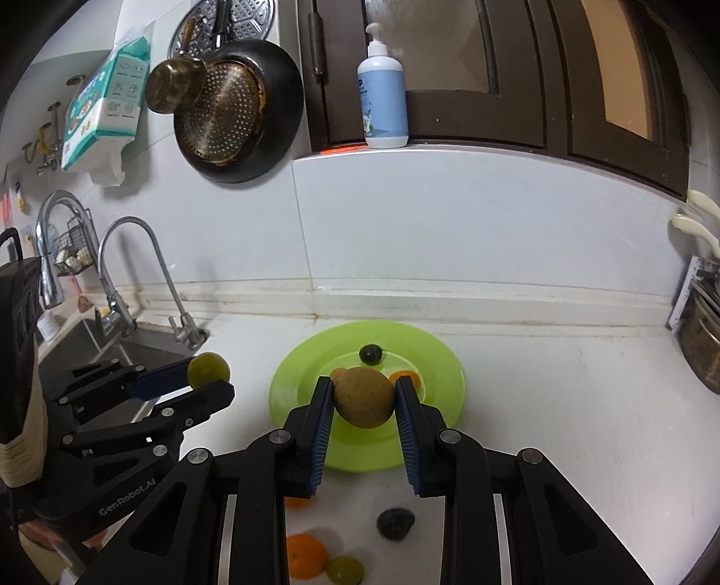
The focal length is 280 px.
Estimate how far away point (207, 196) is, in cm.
37.4
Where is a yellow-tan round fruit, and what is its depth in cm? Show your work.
Pixel: (363, 393)
Edge pixels: (364, 367), (364, 428)
Apparent size = 428 - 367 = 61 px
Real size ~ 2.5 cm
Distance = focal length * real size / apparent size = 280 * 2.5 / 61 = 11.5 cm
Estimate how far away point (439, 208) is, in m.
0.33
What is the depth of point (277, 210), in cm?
37.2
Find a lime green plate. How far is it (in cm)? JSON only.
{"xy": [356, 449], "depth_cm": 23.4}
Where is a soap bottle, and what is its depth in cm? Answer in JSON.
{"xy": [381, 82], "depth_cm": 25.3}
